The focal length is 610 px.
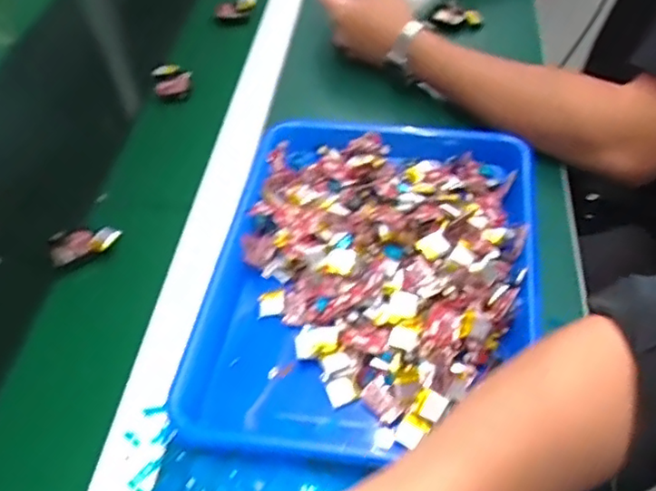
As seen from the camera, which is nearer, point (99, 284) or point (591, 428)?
point (591, 428)

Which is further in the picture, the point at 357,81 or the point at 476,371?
the point at 357,81

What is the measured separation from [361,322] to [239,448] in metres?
0.126

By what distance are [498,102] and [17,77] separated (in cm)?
91.8

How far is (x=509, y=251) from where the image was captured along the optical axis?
48.0 cm

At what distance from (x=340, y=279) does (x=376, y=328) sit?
0.164 ft

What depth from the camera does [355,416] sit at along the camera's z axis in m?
0.411

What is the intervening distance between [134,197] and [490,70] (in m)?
0.354

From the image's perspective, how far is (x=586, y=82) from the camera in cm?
53.5

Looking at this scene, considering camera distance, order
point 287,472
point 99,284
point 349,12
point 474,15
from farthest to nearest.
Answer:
point 474,15, point 349,12, point 99,284, point 287,472

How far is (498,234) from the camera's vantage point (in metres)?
0.503

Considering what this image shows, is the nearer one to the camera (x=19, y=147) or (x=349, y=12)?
(x=349, y=12)

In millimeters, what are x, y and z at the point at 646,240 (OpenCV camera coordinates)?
(400, -6, 753)

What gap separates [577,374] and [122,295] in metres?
0.392

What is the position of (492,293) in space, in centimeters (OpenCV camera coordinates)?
(12.6, 3.7, 46.0)

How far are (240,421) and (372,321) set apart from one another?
0.118 meters

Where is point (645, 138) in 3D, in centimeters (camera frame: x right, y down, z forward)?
(27.0, -9.1, 51.5)

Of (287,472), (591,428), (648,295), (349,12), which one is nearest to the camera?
(591,428)

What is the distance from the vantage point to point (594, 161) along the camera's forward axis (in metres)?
0.553

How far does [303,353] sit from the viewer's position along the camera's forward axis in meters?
0.436

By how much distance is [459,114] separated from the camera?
2.055ft

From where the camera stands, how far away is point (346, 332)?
438 mm

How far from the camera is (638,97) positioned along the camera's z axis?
49.7cm
